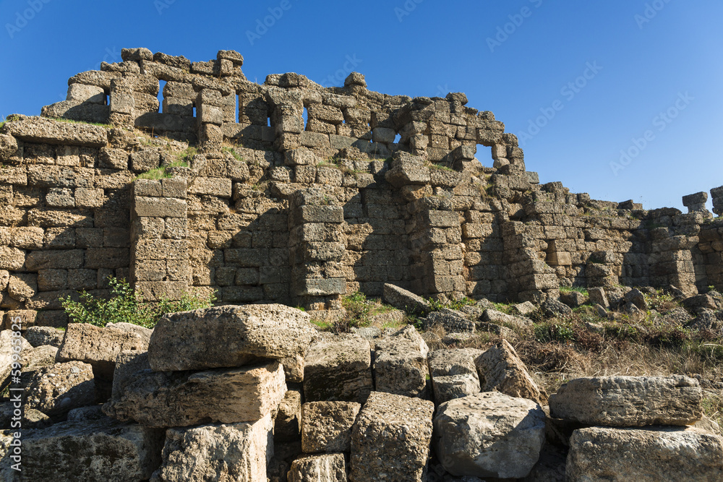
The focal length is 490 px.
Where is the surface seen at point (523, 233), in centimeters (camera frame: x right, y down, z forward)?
(390, -17, 1166)

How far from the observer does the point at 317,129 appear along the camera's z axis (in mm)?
11391

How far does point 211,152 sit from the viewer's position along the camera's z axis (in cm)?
970

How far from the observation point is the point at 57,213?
27.4ft

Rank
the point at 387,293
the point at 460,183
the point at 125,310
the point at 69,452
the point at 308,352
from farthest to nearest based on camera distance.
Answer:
the point at 460,183, the point at 387,293, the point at 125,310, the point at 308,352, the point at 69,452

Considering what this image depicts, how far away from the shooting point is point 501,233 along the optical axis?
12.0 metres

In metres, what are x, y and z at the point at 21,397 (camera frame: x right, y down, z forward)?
(-2.96, 1.36, 4.22)

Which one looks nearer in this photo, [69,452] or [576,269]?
[69,452]

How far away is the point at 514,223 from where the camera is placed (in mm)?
11789

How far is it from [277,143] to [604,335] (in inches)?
291

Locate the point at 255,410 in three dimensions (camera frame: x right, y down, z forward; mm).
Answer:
(-770, 1230, 3527)

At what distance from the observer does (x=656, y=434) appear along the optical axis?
3.51 m

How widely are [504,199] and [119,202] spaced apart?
8.80 m

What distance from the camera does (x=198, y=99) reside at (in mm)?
10219

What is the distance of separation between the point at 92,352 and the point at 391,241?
732cm

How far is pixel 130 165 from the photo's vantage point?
9062mm

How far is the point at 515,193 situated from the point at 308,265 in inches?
256

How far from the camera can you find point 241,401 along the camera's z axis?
139 inches

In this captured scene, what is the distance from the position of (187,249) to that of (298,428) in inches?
202

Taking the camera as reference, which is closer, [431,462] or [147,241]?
[431,462]

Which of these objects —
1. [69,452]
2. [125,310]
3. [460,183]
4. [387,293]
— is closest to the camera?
[69,452]

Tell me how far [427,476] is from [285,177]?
753cm

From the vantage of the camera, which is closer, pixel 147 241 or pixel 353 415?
pixel 353 415
